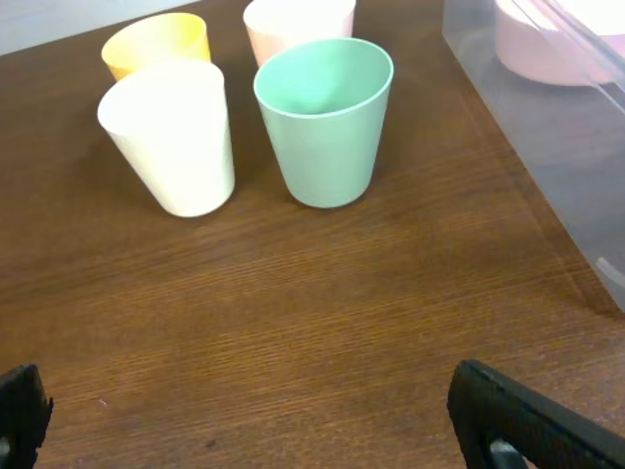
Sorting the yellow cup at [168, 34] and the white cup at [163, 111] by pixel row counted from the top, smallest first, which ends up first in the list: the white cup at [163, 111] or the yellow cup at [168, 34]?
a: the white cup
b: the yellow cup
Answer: b
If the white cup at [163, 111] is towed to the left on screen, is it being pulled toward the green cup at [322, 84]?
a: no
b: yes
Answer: a
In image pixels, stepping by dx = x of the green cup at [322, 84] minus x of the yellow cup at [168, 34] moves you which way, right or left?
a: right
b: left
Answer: a
